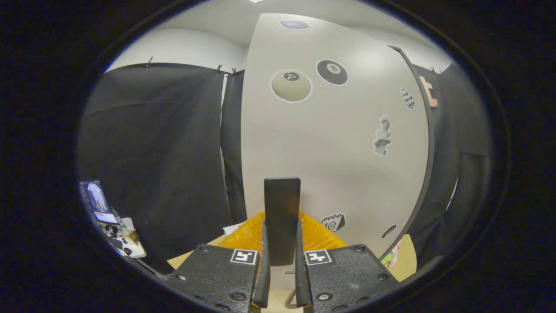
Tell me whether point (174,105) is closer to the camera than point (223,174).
yes
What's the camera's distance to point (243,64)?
1843 mm
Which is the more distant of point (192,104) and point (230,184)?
point (230,184)
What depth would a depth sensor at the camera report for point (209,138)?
1074 mm
